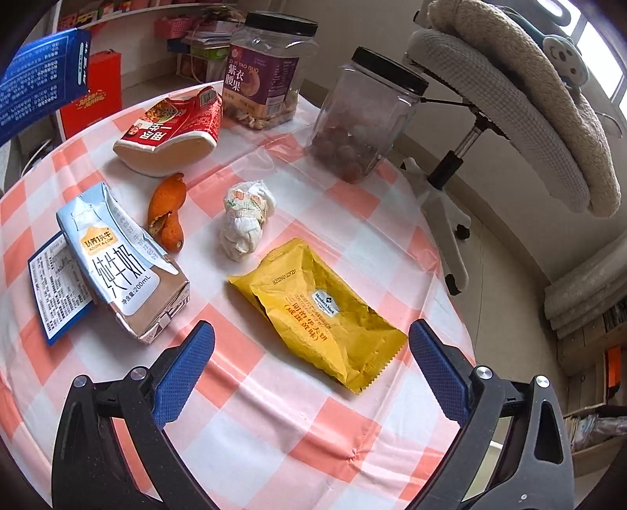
Input: Which of these two is further from the camera: the spot at (278, 192), the spot at (490, 328)?
Options: the spot at (490, 328) | the spot at (278, 192)
Output: the spot at (490, 328)
Input: I'm wondering how far the spot at (209, 173) is from the spot at (278, 192).
Options: 40 millimetres | 78 millimetres
Output: 78 millimetres
Input: I need to know which of the spot at (160, 275) and the spot at (398, 369) is farther from the camera.
Options: the spot at (160, 275) | the spot at (398, 369)
Output: the spot at (398, 369)
Input: Which one is closer to the lens, the spot at (389, 146) or the spot at (209, 173), in this image?
Options: the spot at (209, 173) | the spot at (389, 146)
Output: the spot at (209, 173)
